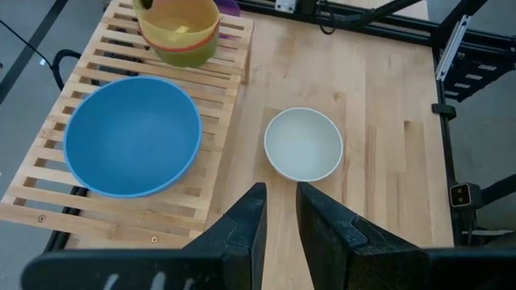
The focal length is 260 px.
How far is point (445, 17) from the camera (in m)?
0.705
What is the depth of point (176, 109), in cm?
33.1
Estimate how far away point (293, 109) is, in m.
0.518
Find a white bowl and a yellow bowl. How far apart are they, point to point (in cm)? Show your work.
White bowl: pixel (303, 139), depth ≈ 54.4 cm
Yellow bowl: pixel (178, 22), depth ≈ 41.7 cm
Gap across the image ≈ 28.8 cm
Depth gap = 54.4 − 41.7 = 12.7 cm
Straight-line distance = √(gap across the image² + depth gap²) = √(28.8² + 12.7²) = 31.5 cm
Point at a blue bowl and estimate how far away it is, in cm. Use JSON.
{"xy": [131, 145], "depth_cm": 33.2}
